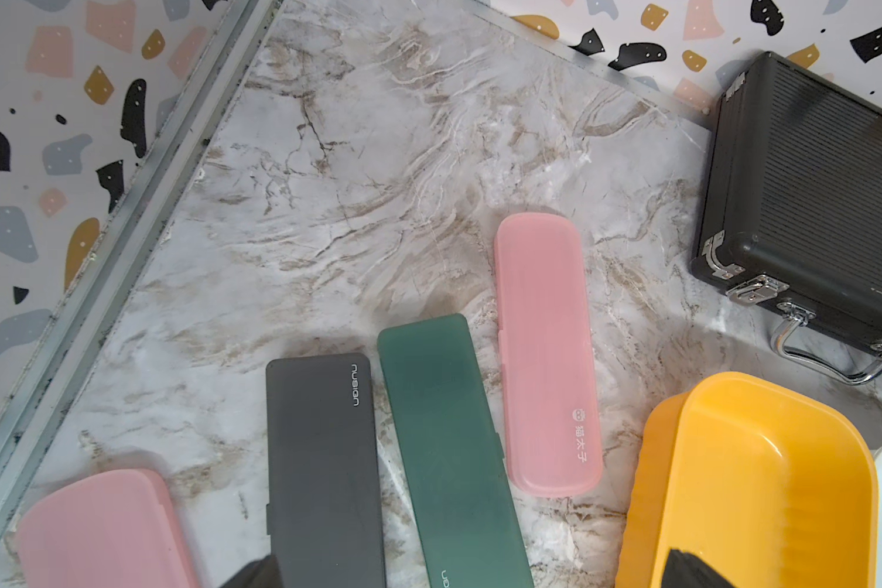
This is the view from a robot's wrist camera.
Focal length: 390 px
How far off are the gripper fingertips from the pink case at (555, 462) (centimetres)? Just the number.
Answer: 21.8
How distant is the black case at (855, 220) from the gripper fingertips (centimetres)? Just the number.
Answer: 44.2
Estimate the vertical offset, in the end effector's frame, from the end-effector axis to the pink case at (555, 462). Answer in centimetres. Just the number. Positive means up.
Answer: -11.8
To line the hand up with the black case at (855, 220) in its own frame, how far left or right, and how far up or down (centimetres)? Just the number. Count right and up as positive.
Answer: (33.2, 3.1)
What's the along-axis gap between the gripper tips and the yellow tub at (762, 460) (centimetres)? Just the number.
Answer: 20.8
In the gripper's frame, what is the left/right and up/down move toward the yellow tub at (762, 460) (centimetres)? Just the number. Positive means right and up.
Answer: (25.6, -14.8)
